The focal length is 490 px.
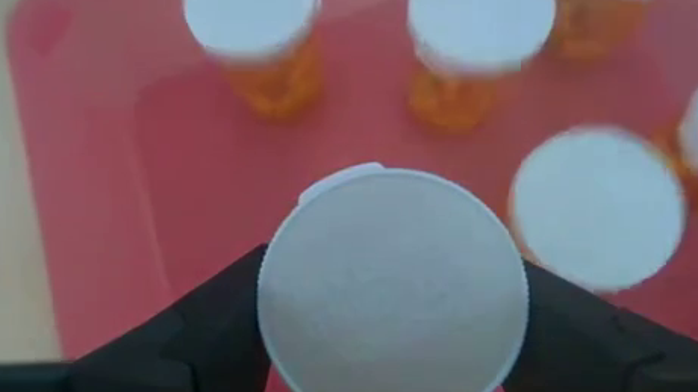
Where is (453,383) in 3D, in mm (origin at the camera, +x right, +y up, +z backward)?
(17, -30, -79)

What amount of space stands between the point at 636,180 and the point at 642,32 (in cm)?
11.6

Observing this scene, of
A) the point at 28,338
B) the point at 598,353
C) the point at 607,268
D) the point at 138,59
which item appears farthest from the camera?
the point at 138,59

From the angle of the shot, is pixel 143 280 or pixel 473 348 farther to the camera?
pixel 143 280

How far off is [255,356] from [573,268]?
0.097m

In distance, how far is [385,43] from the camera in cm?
22.8

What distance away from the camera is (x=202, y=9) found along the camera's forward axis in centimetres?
16.5

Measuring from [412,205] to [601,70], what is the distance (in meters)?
0.182

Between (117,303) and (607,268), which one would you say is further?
(117,303)

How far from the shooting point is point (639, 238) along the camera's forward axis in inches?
5.51

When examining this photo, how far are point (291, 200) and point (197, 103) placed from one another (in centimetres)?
6.7

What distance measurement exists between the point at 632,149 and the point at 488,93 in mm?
53

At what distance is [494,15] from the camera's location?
0.161 m

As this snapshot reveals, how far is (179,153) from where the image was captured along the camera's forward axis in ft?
0.730

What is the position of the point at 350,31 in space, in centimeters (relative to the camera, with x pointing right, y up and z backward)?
(0.0, 7.9, -23.0)

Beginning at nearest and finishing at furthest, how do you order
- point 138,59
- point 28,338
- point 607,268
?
point 607,268, point 28,338, point 138,59

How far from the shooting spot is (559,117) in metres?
0.217

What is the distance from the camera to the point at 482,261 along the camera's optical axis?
0.081m

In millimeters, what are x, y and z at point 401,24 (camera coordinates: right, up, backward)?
(25, 81, -230)

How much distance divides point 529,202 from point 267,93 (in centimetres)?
10.9

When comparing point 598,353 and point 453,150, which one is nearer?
point 598,353

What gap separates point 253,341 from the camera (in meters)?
0.084

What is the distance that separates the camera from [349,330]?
80 mm
